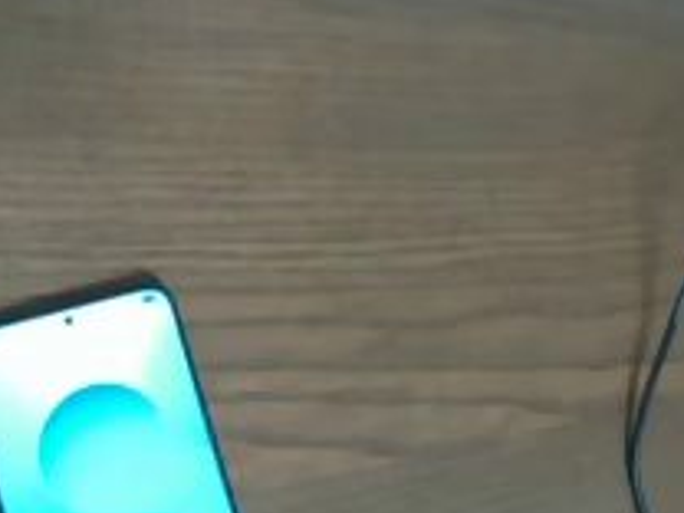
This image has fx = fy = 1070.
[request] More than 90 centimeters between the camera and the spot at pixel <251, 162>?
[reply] No.
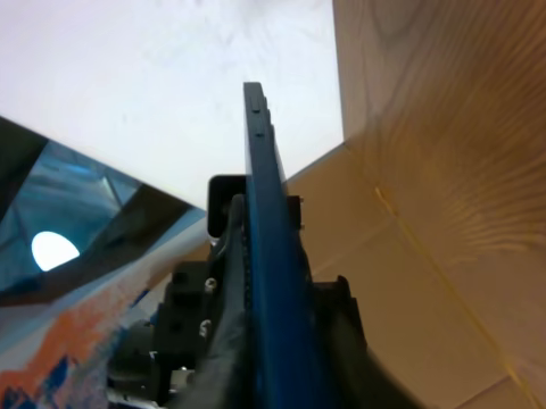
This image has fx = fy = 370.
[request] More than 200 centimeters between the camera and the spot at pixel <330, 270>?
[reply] No.
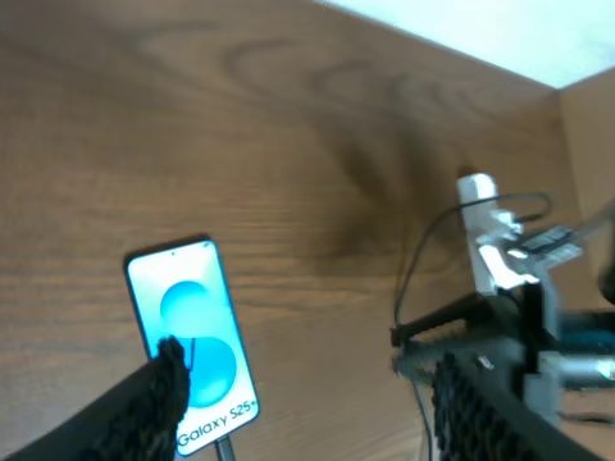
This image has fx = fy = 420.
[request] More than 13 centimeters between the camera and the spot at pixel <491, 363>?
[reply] Yes.
